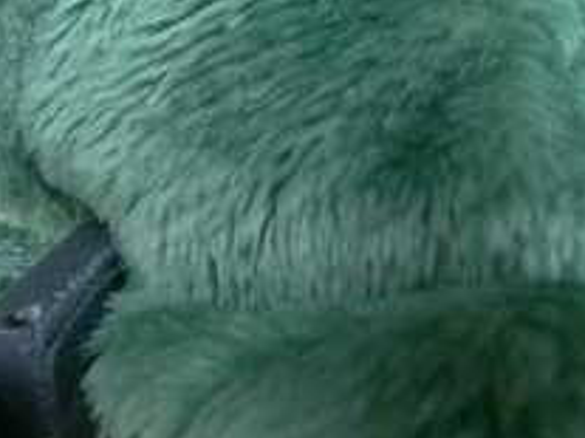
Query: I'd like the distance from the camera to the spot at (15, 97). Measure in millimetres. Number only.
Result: 79
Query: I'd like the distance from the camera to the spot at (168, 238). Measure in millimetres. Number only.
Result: 71
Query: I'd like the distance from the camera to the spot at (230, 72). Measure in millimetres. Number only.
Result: 68
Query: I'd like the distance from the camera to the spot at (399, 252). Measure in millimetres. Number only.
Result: 61
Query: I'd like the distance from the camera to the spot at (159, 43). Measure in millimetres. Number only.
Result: 70
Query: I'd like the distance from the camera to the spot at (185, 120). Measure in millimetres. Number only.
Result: 70
